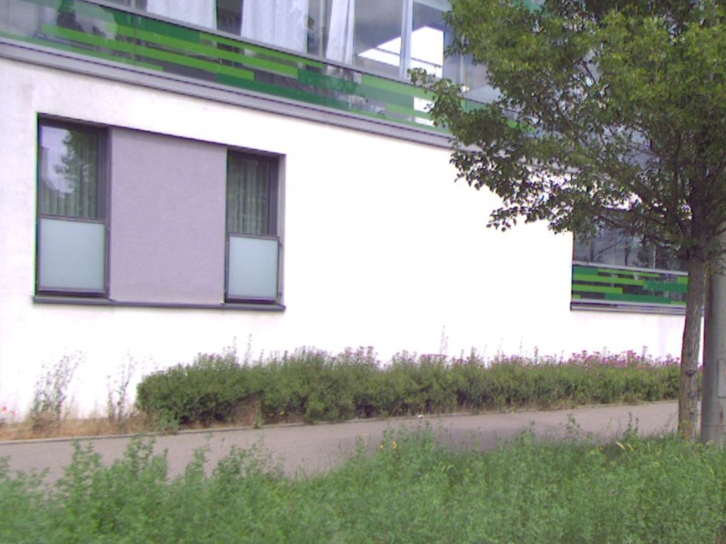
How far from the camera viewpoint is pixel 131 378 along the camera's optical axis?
11485mm

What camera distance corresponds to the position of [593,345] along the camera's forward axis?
16938mm

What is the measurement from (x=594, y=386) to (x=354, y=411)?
515 cm

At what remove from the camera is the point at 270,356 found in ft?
41.5

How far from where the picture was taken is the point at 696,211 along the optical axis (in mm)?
7497

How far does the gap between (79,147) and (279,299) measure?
347 cm

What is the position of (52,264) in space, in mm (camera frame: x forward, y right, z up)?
(11147, -3997, 75)

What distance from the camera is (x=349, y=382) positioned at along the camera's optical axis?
38.8ft

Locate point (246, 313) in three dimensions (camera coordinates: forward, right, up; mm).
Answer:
(12540, -1732, -612)

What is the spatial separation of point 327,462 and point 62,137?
6002mm

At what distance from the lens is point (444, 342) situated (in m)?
14.6

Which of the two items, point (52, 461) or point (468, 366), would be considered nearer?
point (52, 461)

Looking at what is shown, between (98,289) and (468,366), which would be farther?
(468,366)

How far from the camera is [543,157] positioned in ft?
22.5

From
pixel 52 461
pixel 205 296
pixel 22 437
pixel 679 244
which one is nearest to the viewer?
pixel 679 244

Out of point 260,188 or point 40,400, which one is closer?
point 40,400

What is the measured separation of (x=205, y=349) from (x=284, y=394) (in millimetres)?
1714

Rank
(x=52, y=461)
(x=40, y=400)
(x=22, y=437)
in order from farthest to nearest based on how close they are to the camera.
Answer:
(x=40, y=400)
(x=22, y=437)
(x=52, y=461)

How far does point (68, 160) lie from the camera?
11659 millimetres

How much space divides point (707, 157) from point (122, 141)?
767cm

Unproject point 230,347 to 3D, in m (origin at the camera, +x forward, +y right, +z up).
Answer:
(12.37, -1.94, -1.08)

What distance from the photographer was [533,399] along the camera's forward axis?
45.4 ft

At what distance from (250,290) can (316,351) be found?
1321 mm
